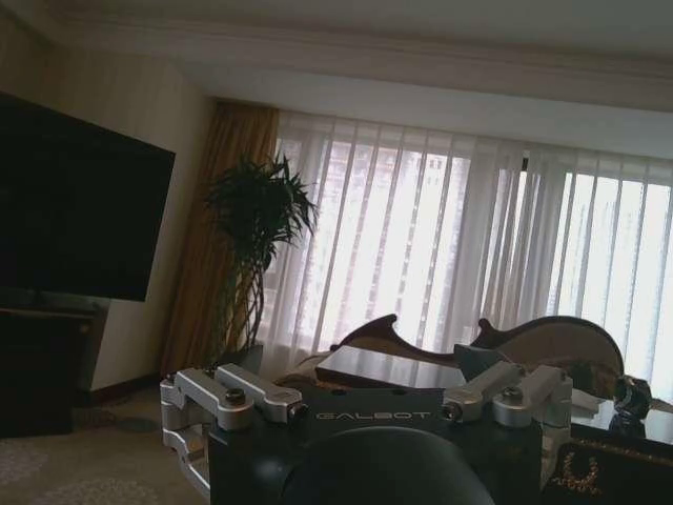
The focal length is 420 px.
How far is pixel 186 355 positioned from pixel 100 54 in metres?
2.123

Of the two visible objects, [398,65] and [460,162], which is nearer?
[398,65]

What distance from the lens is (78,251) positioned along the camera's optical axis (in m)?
2.199

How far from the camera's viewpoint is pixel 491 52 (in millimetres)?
2300

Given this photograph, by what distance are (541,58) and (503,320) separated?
1729 mm

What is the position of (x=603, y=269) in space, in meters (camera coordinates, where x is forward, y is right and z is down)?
(2.976, 1.907, 0.102)

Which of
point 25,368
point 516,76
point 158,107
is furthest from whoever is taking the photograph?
point 158,107

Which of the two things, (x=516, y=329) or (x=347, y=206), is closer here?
(x=516, y=329)

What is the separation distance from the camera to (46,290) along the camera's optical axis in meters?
2.118

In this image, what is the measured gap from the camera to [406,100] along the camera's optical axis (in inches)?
103.25

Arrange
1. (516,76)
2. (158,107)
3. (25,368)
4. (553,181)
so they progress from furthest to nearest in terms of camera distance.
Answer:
1. (553,181)
2. (158,107)
3. (516,76)
4. (25,368)

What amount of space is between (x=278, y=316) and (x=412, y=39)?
212.2cm

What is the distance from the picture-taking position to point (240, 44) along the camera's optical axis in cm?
250.7

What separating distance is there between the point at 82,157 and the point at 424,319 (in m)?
2.398

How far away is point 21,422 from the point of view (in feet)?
6.579

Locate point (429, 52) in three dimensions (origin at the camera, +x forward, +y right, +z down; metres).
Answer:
(2.351, 0.518, -1.155)

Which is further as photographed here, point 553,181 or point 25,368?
point 553,181

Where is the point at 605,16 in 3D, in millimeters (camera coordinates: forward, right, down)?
(1916, 1234, -1106)

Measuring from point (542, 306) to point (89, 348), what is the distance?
3.038 m

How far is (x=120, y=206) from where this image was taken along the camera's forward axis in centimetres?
232.5

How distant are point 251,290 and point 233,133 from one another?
1.233 meters

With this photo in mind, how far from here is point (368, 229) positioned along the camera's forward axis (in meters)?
3.203

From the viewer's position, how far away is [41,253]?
2083mm
